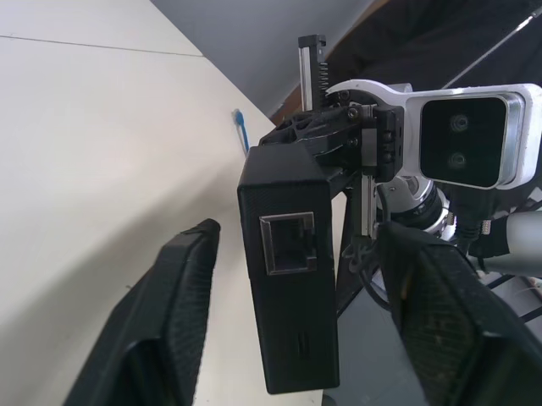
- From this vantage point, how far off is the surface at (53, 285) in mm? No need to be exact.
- roughly 176 millimeters
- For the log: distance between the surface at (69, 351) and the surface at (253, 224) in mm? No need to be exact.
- roughly 140 millimeters
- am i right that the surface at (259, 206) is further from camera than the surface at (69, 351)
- no
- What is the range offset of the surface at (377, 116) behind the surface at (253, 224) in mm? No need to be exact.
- roughly 71 millimeters
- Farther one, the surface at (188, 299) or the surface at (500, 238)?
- the surface at (500, 238)
